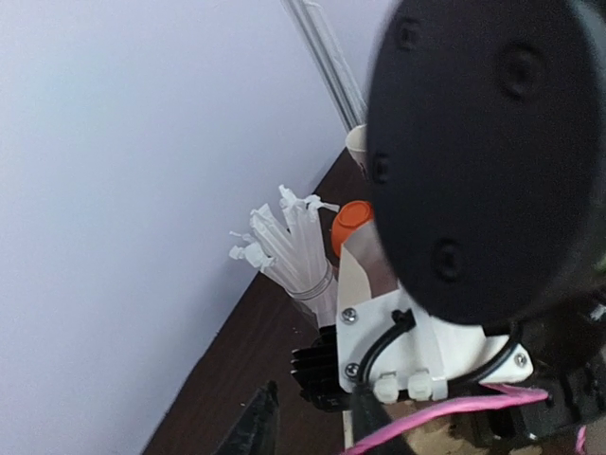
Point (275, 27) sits 21.7 inches from the camera.
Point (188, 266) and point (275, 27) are 19.5 inches apart.
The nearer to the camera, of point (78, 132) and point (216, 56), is point (78, 132).
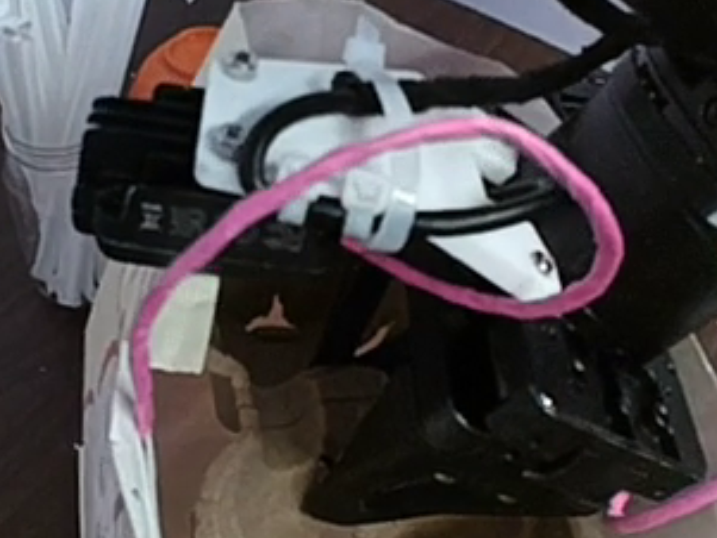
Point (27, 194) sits 14.8 inches from the camera.
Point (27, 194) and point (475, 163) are 11.5 inches apart.
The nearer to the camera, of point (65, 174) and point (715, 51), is point (715, 51).
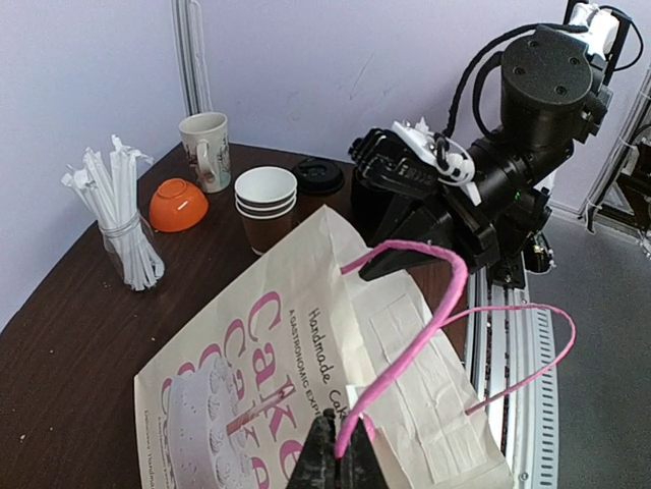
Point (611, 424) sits 13.5 inches from the camera.
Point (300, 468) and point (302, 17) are 29.6 inches apart.
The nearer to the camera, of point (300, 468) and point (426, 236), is point (300, 468).
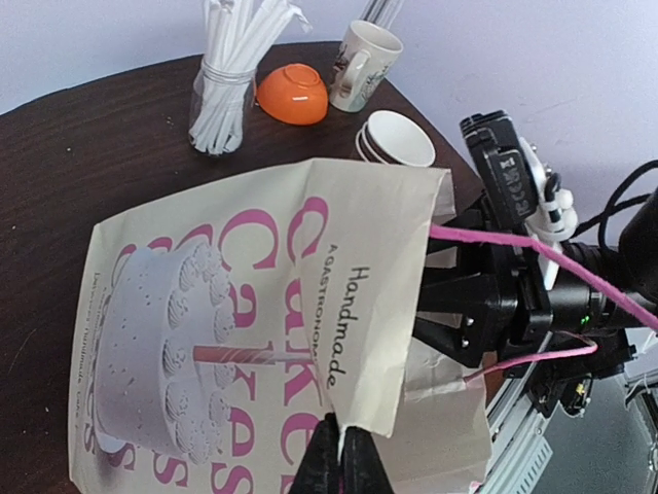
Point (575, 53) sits 16.7 inches from the camera.
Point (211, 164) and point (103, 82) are 9.7 inches apart.
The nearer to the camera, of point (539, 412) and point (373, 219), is point (373, 219).
